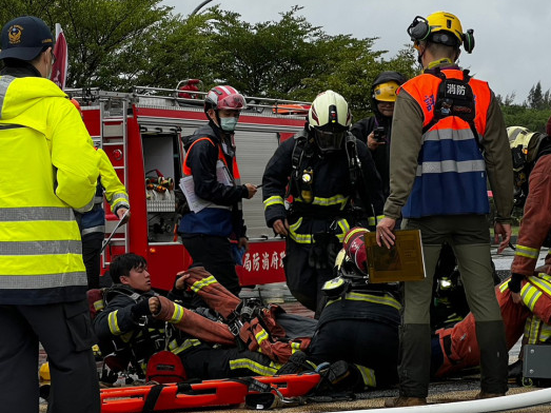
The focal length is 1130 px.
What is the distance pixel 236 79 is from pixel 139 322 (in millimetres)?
32540

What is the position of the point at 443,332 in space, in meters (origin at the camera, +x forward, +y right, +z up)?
(6.74, 1.00, -0.75)

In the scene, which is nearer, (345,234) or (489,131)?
(489,131)

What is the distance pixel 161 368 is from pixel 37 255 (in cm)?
254

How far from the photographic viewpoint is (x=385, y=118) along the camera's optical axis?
825 centimetres

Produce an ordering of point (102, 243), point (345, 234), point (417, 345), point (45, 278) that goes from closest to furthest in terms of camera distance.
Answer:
point (45, 278), point (417, 345), point (345, 234), point (102, 243)

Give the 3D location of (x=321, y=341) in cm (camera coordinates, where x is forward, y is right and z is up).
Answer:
(633, 26, -76)

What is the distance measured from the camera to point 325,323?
6.36m

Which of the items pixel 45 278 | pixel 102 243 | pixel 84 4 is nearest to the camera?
pixel 45 278

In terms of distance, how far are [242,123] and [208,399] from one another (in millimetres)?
11024

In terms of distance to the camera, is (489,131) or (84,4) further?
(84,4)

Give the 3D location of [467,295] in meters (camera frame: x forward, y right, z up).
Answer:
(5.99, 1.02, -0.47)

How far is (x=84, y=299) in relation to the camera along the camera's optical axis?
4.37m

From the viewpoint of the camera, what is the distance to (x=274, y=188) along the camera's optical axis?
7799mm

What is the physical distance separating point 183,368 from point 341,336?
1014mm

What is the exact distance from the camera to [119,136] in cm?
1353

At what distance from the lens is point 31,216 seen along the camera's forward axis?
4.25 m

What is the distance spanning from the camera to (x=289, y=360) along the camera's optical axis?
21.0ft

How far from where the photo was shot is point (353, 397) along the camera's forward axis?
619 centimetres

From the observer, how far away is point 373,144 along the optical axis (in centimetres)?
838

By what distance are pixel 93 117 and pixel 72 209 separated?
372 inches

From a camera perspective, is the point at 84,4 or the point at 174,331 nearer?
the point at 174,331

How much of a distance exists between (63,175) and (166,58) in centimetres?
2598
